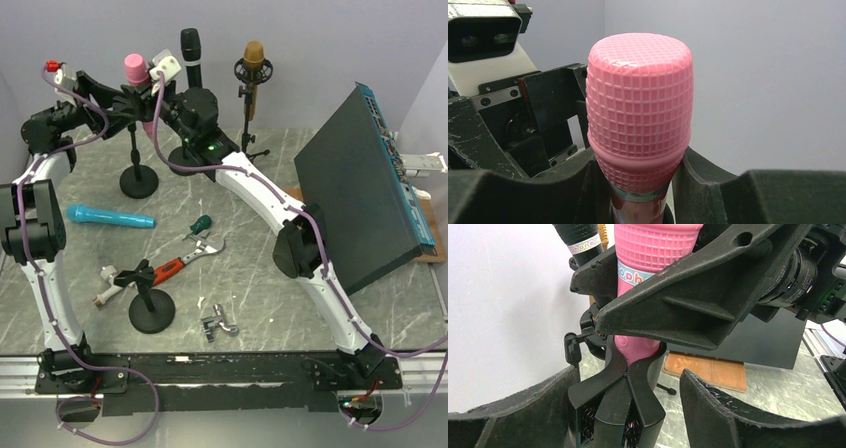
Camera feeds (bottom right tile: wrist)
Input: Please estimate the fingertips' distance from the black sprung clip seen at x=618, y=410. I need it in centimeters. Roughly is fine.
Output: 4 centimeters
